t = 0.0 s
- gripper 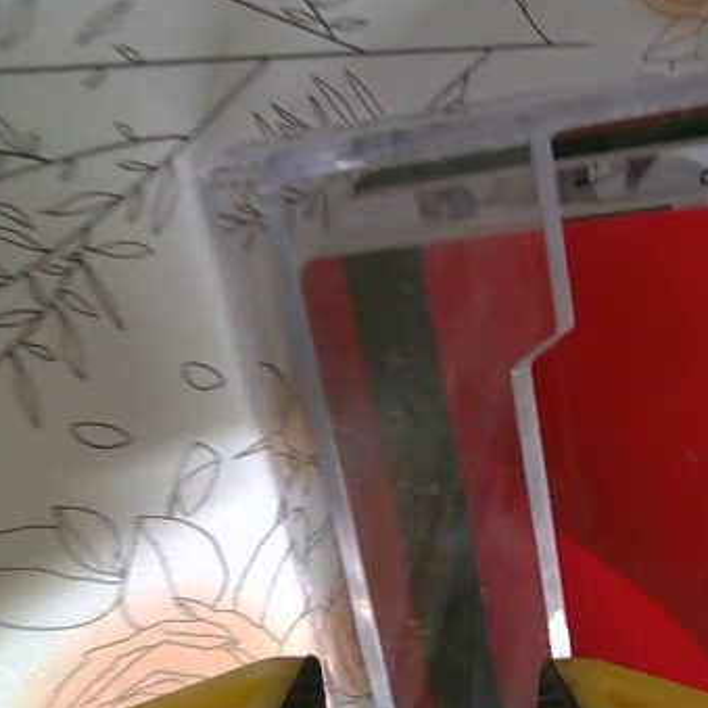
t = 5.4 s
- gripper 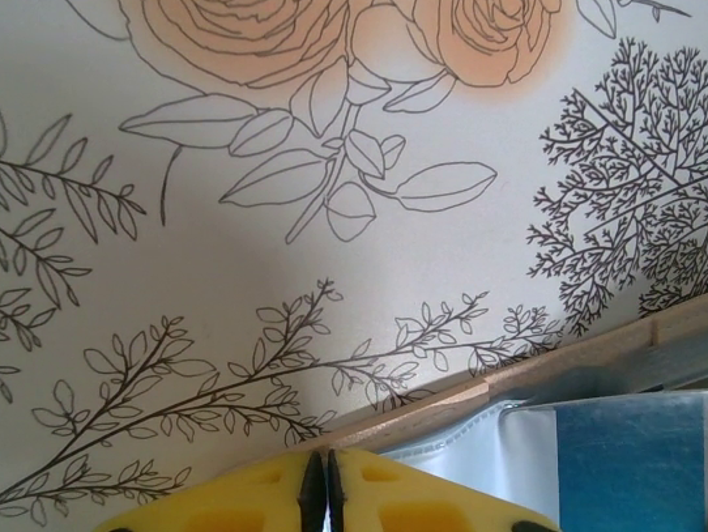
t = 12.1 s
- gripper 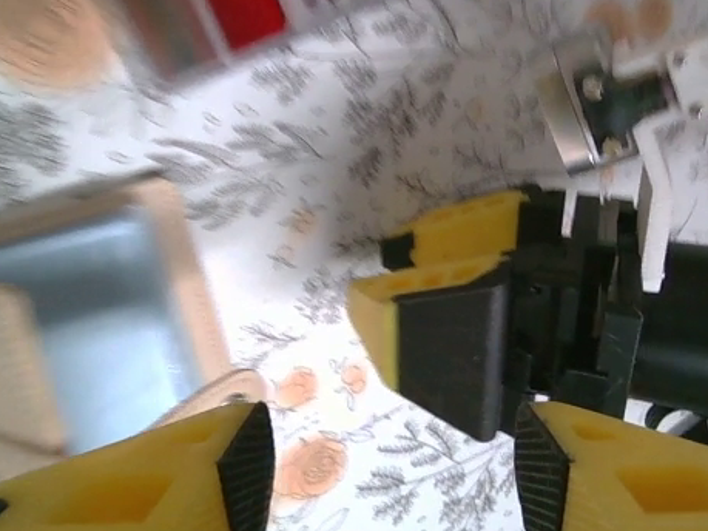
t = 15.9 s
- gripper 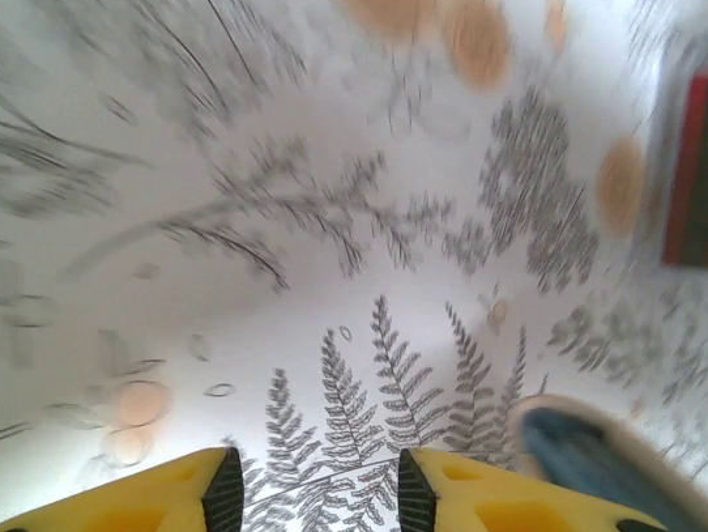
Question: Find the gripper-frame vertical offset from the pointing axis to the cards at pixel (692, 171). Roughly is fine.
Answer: Viewed through the wrist-mounted camera, the cards at pixel (692, 171) are displaced vertically from the gripper's boresight by 20 millimeters up.

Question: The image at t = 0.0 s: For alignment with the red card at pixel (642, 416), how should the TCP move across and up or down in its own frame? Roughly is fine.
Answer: In the wrist camera view, aligning the jaws with the red card at pixel (642, 416) takes a move of 25 millimeters to the right and 26 millimeters up.

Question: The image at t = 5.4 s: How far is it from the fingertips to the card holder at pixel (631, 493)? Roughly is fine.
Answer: The card holder at pixel (631, 493) sits 64 millimeters from the gripper's fingertips.

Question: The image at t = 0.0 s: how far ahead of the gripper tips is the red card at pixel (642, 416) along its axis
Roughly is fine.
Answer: The along-axis distance from the fingertips to the red card at pixel (642, 416) works out to 20 millimeters.

